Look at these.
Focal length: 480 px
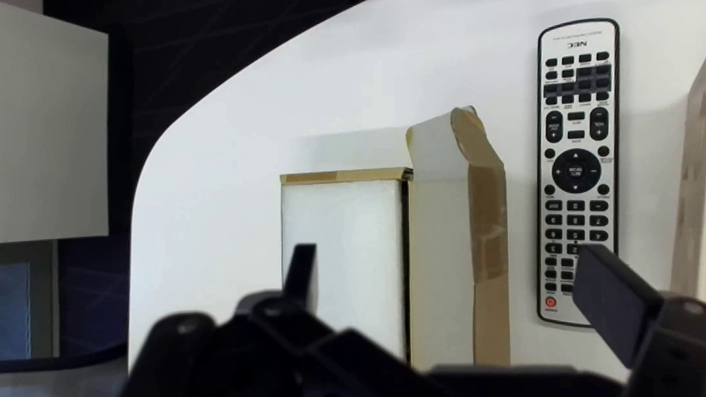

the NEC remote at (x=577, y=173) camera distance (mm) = 318
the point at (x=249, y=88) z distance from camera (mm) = 489
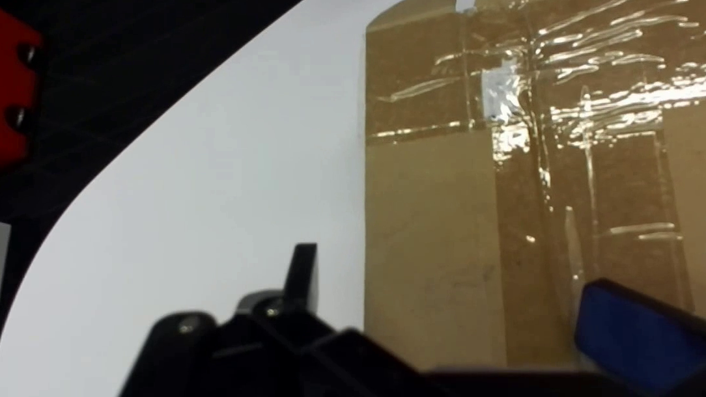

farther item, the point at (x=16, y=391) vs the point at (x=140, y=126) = point at (x=140, y=126)
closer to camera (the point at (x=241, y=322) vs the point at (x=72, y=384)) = point at (x=241, y=322)
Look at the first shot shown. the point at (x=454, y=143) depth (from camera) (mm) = 281
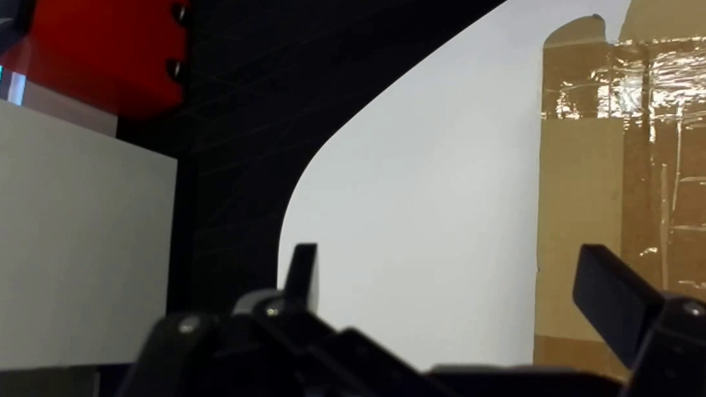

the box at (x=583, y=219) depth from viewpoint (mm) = 316
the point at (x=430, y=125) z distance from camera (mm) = 446
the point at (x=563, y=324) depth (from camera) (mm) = 305
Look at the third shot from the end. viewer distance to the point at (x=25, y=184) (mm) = 1515
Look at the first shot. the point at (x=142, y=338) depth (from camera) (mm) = 583
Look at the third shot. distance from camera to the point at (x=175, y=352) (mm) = 97
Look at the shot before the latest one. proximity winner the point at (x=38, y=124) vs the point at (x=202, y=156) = point at (x=202, y=156)
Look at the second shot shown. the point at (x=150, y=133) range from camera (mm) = 313
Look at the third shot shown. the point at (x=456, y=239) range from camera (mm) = 409
